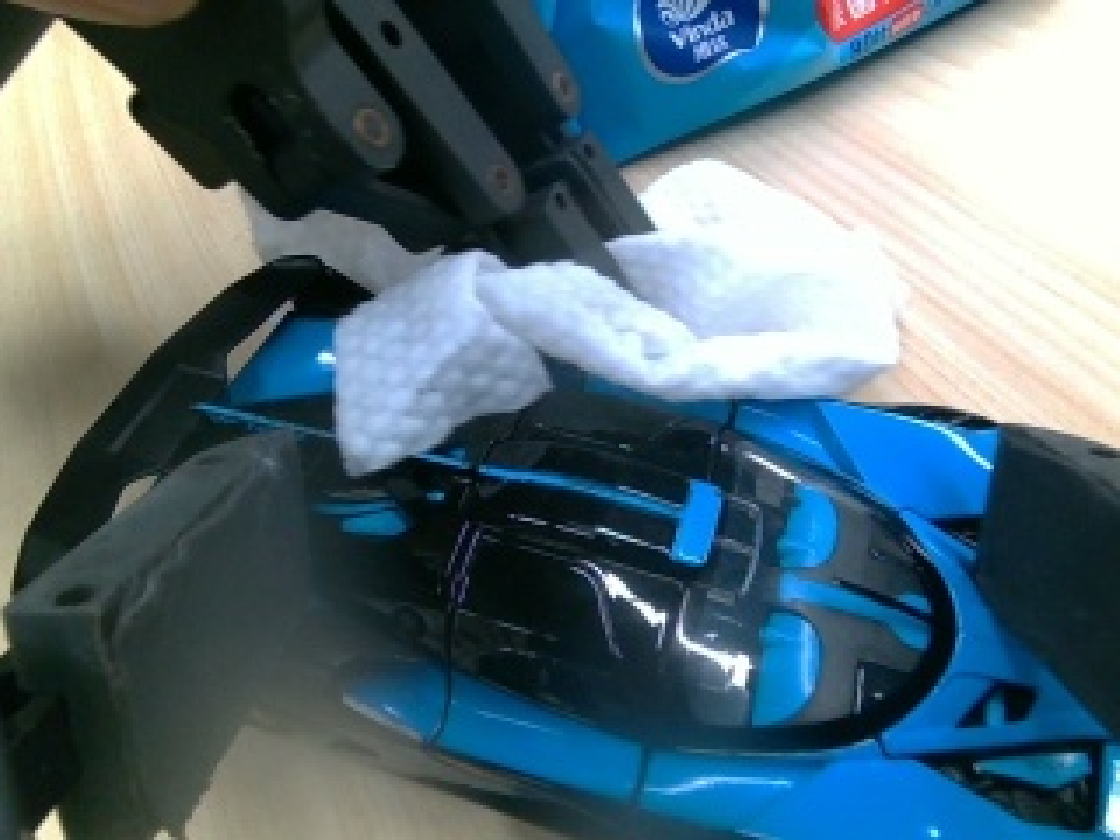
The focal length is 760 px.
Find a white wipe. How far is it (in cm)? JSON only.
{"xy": [754, 306], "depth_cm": 11.6}
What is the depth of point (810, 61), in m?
0.193
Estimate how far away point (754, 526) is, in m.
0.099
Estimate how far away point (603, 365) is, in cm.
10.4
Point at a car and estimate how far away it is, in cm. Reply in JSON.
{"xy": [656, 631], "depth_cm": 9.1}
